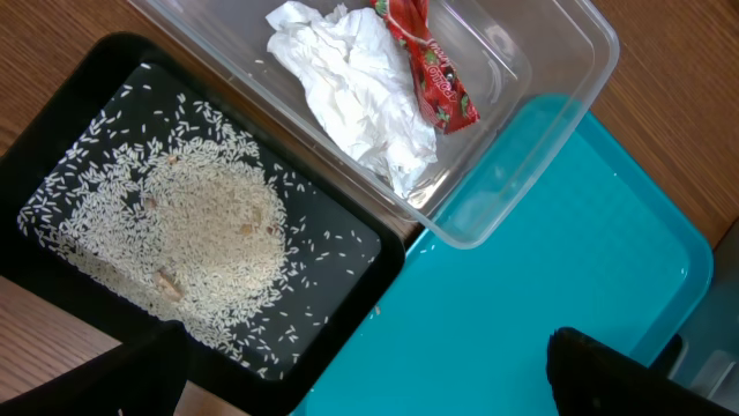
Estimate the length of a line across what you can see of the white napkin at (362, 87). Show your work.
Actual span: about 8.7 cm
Endpoints: (318, 119), (407, 56)
Apparent span = sqrt((407 - 318)^2 + (119 - 56)^2) = 109 px
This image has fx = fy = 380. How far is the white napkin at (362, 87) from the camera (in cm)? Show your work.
Depth = focal length * actual span / apparent span = 380 * 8.7 / 109 = 30.3 cm
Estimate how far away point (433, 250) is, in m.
0.35
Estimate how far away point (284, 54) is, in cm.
27.3
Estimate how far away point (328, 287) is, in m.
0.34
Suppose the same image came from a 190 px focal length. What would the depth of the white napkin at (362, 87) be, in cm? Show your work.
Depth = focal length * actual span / apparent span = 190 * 8.7 / 109 = 15.2 cm
